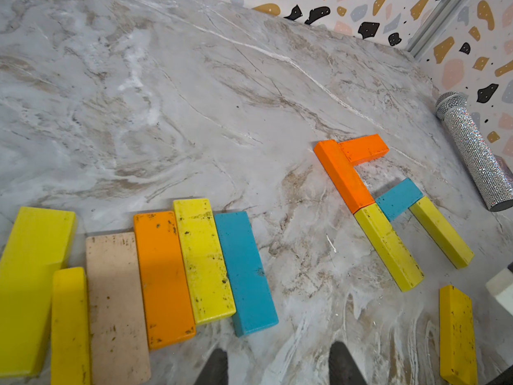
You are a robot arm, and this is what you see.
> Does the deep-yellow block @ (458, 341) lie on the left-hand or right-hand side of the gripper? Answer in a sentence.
Compared with the jaws, the deep-yellow block @ (458, 341) is off to the right.
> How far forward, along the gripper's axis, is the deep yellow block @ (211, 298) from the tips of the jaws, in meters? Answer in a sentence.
The deep yellow block @ (211, 298) lies ahead of the gripper tips, along the gripper axis, by 0.082 meters.
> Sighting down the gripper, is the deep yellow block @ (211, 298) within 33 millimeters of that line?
no
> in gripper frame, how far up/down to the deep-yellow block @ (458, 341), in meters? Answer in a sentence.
The TCP, moving up or down in gripper coordinates to center on the deep-yellow block @ (458, 341), needs to go 0.141 meters down.
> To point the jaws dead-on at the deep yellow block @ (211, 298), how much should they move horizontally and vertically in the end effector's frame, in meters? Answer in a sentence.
To center the deep yellow block @ (211, 298) on the tool axis, the gripper moves 0.039 meters to the left and 0.053 meters down.
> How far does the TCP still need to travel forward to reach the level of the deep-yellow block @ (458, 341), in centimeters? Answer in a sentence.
The fingertips would draw level with the deep-yellow block @ (458, 341) after a forward move of 11.8 centimeters.
